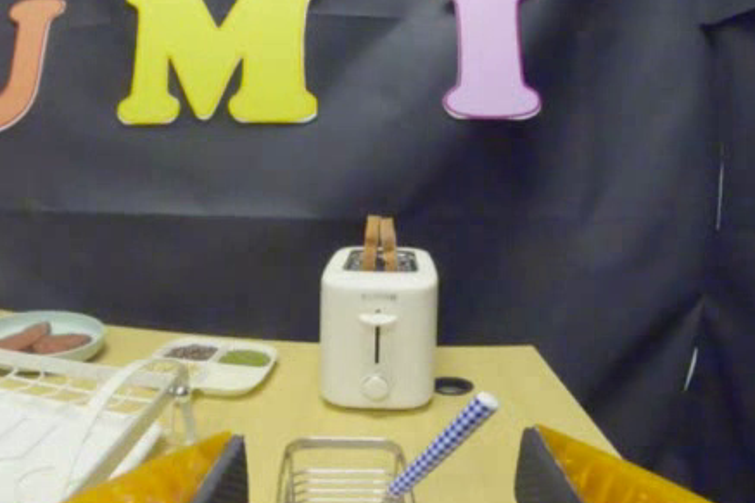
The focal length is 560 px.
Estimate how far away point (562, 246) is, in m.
0.932
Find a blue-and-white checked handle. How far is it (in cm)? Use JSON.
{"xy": [477, 412], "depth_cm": 23.8}
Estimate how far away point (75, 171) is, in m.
0.859
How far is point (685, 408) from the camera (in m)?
0.922
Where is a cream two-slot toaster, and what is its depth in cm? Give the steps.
Location: (377, 303)
Endpoints: (319, 327), (435, 330)
Apparent size = sqrt((435 - 319)^2 + (330 - 327)^2) = 116 px
True size ≈ 11.8 cm
Depth = focal length * true size / apparent size = 560 * 11.8 / 116 = 57.0 cm
